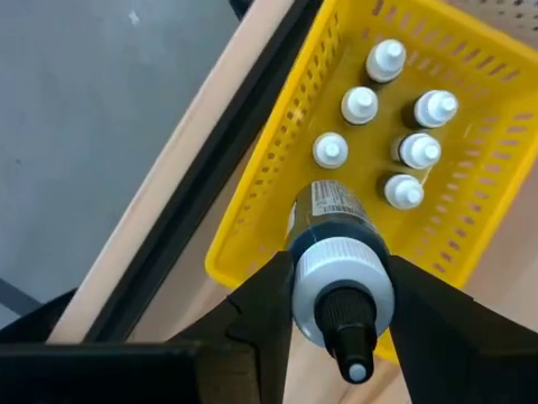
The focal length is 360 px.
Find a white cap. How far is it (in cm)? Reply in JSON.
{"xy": [359, 107], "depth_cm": 17.4}
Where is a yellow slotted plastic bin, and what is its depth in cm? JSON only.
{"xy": [510, 84], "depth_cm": 17.7}
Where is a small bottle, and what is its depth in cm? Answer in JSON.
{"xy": [331, 145], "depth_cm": 17.6}
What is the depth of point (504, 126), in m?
0.184
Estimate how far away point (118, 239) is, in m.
0.227
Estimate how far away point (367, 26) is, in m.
0.188
